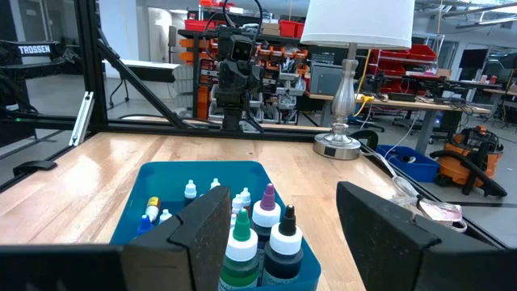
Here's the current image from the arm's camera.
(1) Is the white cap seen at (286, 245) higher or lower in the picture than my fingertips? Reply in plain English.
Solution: The white cap seen at (286, 245) is lower in the picture.
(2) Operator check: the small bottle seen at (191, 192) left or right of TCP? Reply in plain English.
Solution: Left, I think.
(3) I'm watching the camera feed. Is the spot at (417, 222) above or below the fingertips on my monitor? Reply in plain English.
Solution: The spot at (417, 222) appears below the fingertips in the photo.
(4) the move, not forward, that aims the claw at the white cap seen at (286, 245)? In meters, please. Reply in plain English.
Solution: Shift it 0.012 m right and 0.095 m down.
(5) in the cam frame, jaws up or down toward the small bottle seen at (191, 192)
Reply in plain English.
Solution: Down.
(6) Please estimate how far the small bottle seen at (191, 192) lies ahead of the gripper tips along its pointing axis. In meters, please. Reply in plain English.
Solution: 0.238 m.
